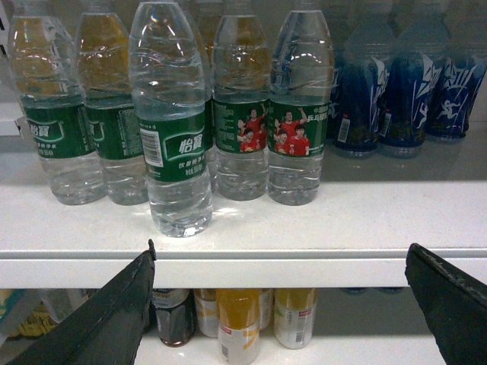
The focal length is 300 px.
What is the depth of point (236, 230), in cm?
31.4
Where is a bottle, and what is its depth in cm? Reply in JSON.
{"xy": [41, 49], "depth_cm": 27.9}
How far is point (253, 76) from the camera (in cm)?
29.8
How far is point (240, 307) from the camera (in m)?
0.42
